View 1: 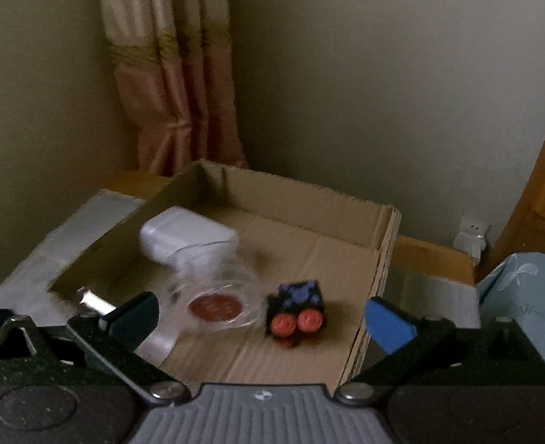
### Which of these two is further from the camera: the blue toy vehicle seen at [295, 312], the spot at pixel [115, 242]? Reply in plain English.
The spot at pixel [115, 242], by depth.

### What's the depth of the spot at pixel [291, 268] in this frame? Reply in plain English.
The spot at pixel [291, 268] sits about 0.344 m away.

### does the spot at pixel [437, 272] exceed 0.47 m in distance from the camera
Nope.

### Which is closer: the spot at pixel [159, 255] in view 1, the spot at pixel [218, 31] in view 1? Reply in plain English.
It's the spot at pixel [159, 255] in view 1.

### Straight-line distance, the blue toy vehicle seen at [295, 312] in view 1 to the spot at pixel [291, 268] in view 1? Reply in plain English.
0.092 m

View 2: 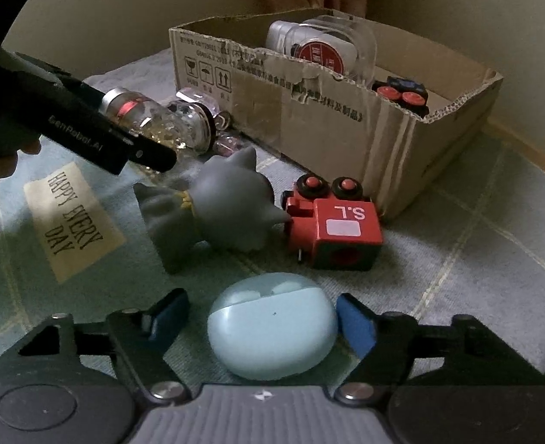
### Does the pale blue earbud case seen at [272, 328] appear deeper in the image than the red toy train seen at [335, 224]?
Nope.

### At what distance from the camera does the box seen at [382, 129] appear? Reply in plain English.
The depth is 0.159 m.

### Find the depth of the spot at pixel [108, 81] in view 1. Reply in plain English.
About 0.576 m.

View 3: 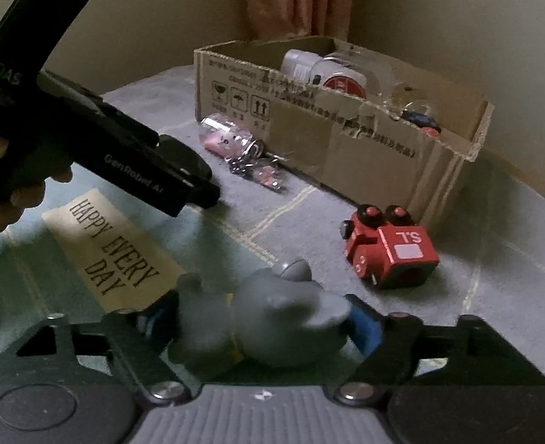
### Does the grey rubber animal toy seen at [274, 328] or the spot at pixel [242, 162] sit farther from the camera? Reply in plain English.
The spot at pixel [242, 162] is the farther one.

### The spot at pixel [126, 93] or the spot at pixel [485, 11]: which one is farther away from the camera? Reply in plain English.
The spot at pixel [485, 11] lies farther out.

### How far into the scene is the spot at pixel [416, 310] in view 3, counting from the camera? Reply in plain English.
Maybe 0.178 m.

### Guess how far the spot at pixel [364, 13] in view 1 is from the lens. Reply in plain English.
About 0.586 m from the camera.

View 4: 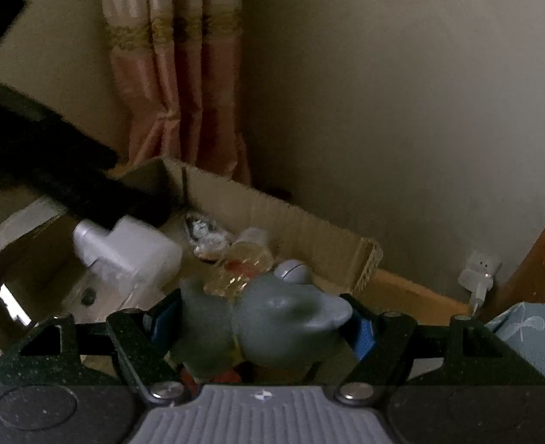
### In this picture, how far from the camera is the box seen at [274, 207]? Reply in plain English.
Roughly 0.291 m from the viewpoint.

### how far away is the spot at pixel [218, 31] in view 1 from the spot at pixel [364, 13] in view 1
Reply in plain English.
They're about 0.324 m apart.

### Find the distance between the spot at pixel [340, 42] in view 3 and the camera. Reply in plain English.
Close to 0.403 m.

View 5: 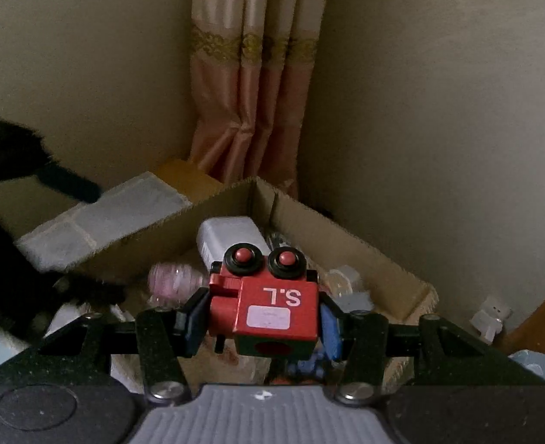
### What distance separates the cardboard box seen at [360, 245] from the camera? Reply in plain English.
Looks like 0.331 m.

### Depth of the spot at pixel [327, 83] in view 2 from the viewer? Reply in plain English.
About 0.170 m from the camera.

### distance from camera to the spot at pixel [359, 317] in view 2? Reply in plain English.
I'd estimate 0.109 m.

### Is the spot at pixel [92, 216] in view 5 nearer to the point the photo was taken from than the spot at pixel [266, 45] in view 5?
Yep.

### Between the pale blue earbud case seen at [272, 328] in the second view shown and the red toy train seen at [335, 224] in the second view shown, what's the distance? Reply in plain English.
Around 0.067 m.

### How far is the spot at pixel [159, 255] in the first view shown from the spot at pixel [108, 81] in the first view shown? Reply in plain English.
Straight line: 0.491 m.

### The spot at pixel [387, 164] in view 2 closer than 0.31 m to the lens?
Yep.

